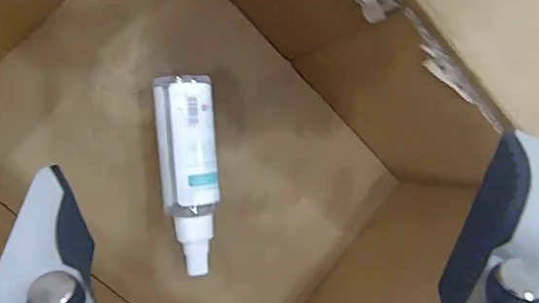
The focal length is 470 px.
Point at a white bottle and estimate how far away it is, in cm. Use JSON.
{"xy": [180, 96], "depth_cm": 30.2}
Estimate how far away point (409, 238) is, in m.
0.34
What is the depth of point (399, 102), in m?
0.30
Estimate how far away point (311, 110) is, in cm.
38.4
